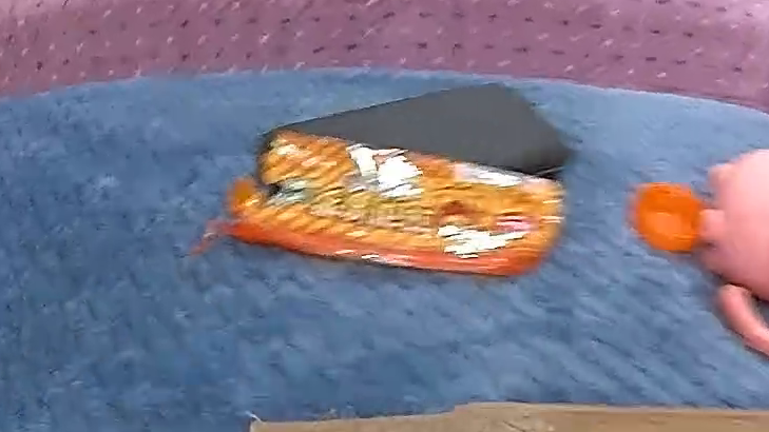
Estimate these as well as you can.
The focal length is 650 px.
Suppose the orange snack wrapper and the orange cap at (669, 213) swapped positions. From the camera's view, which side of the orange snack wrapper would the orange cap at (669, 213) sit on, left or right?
Left
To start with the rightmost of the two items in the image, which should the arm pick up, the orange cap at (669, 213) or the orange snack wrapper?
The orange cap
